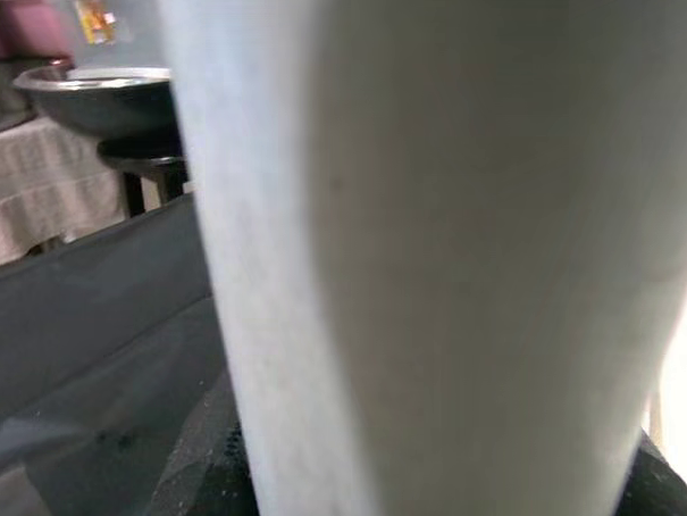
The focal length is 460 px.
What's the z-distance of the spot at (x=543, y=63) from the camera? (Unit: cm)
4.3
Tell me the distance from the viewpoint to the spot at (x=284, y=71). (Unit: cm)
4.6
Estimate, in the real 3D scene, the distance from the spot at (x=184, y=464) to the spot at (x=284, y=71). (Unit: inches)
2.1
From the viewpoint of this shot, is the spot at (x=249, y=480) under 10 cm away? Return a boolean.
true
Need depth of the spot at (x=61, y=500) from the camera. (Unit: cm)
19.4
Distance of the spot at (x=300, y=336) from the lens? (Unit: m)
0.056
